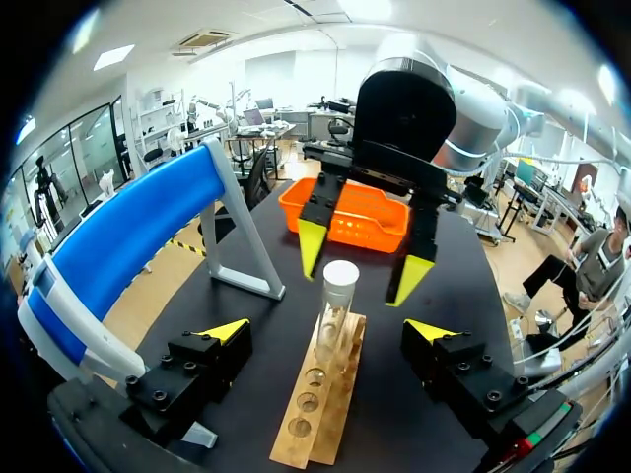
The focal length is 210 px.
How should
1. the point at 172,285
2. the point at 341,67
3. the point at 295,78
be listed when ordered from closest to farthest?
the point at 172,285 < the point at 341,67 < the point at 295,78

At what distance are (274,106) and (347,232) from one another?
5836 mm

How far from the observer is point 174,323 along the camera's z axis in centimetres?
29.4

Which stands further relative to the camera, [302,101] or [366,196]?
[302,101]

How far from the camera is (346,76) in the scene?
3663mm

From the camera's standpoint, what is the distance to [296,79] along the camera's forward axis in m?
4.045

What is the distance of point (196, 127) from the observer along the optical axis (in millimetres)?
3640

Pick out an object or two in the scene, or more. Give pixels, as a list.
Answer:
- tube (335, 306)

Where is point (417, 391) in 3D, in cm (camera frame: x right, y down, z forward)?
(13.7, 21.5, 23.2)

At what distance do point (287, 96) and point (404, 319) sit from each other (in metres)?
5.898

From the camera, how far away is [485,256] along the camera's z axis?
0.466 meters

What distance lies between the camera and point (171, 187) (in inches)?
6.27

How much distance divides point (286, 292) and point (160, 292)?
1.471 meters

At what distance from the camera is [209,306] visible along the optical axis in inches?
13.17

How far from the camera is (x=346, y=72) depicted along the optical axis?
3.595 m

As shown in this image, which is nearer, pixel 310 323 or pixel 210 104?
pixel 310 323

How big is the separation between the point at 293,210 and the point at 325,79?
5.227 meters

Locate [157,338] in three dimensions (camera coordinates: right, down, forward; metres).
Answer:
(-0.307, 0.169, 0.264)
